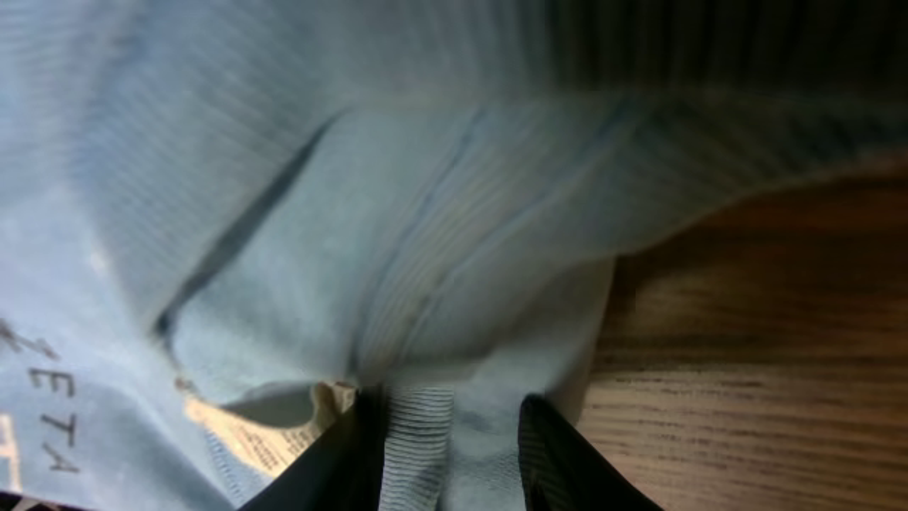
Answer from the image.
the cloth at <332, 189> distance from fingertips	52 mm
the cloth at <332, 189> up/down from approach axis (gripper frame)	46 mm up
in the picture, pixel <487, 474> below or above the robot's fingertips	below
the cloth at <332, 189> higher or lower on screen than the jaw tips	higher
